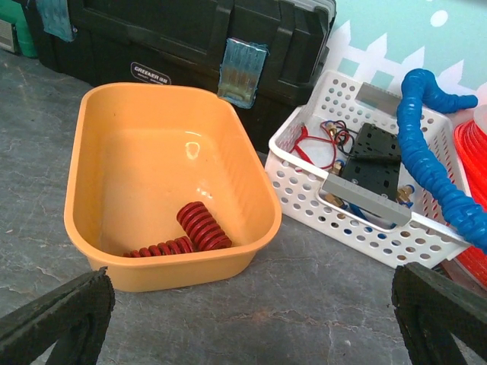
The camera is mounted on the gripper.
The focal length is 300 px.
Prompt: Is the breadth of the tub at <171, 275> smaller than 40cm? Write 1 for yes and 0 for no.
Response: 1

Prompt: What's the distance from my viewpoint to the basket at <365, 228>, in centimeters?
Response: 29.8cm or so.

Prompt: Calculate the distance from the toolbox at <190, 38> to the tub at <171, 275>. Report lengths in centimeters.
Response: About 26.5cm apart.

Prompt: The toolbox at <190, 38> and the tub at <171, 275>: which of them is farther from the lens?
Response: Farther: the toolbox

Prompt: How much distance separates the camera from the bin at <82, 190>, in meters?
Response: It's 0.235m away.

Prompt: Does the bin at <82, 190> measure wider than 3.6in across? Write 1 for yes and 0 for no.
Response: 1

